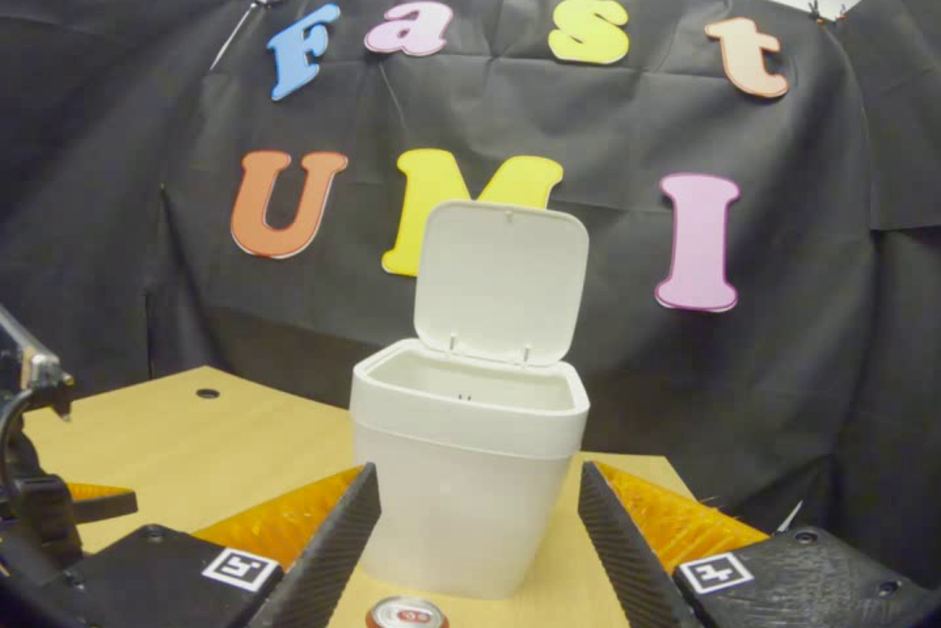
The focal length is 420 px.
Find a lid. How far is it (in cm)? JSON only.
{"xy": [502, 264], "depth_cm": 48.5}
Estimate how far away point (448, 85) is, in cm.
87.1
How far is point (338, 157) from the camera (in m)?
0.90
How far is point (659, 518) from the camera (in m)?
0.10
